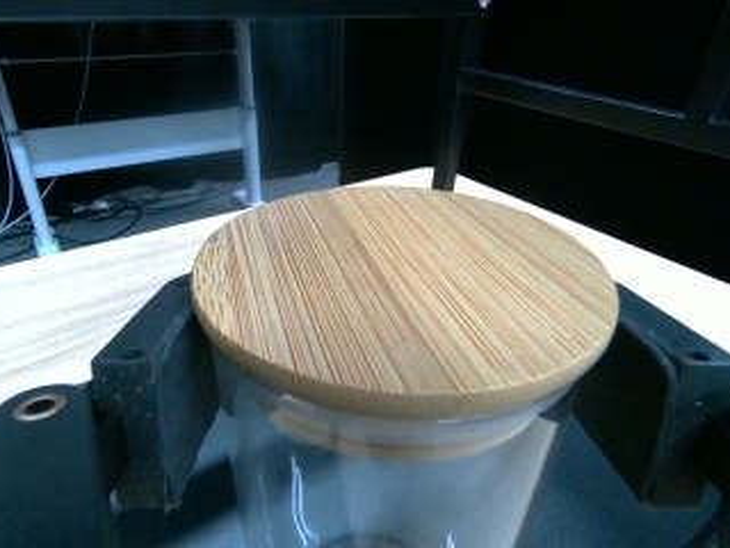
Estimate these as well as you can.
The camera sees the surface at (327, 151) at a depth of 225.0cm.
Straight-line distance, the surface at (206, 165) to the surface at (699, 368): 209.4cm.
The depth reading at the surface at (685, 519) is 18.7cm.
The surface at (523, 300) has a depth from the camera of 6.8cm.
